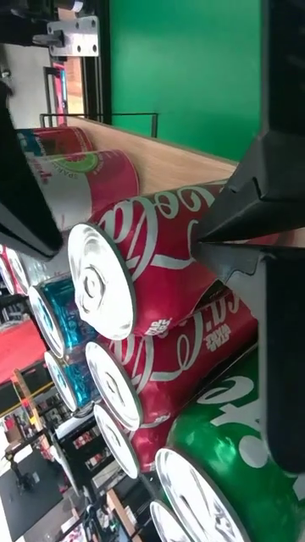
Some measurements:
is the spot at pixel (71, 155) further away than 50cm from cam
Nope
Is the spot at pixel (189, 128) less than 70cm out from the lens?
Yep
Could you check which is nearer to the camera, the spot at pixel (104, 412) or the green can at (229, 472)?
The green can at (229, 472)
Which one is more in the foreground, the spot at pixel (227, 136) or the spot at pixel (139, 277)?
The spot at pixel (139, 277)
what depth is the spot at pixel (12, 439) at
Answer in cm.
429.4cm
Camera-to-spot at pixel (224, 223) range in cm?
7.6cm
